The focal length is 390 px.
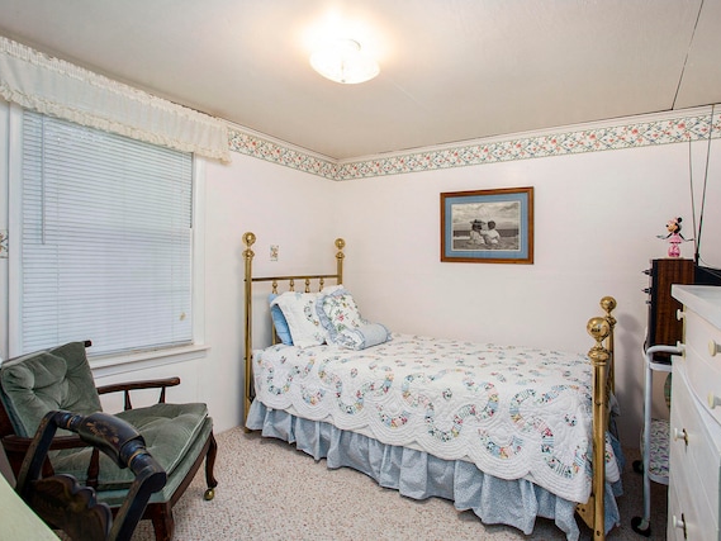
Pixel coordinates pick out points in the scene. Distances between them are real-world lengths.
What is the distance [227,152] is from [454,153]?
1.90 metres

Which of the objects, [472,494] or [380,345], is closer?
[472,494]

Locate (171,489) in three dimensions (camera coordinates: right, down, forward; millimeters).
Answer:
(-799, 930, 1703)

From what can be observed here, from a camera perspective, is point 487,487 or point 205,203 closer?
point 487,487

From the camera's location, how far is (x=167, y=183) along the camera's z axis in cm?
274

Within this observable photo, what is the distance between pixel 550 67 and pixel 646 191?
50.7 inches

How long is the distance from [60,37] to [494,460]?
9.78 feet

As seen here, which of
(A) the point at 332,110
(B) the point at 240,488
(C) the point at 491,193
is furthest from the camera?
(C) the point at 491,193

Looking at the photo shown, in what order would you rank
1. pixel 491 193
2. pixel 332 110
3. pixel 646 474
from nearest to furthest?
pixel 646 474, pixel 332 110, pixel 491 193

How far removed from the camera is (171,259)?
276 centimetres

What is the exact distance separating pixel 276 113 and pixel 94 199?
129 cm

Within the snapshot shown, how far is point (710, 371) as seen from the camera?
93 centimetres

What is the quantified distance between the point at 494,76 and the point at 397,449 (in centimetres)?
222

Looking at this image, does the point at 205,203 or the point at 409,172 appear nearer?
the point at 205,203

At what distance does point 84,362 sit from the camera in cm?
209

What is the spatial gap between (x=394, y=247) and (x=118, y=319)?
7.62ft

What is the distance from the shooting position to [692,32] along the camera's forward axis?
1.72 meters

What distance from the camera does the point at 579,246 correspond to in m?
2.93

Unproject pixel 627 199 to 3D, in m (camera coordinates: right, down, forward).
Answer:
(1.92, -0.51, 2.77)

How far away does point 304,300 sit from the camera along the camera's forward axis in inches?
124

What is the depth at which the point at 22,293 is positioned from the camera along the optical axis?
6.86 ft

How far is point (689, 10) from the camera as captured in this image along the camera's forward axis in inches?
61.7

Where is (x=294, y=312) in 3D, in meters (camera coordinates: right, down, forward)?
(-0.51, 0.32, 3.07)
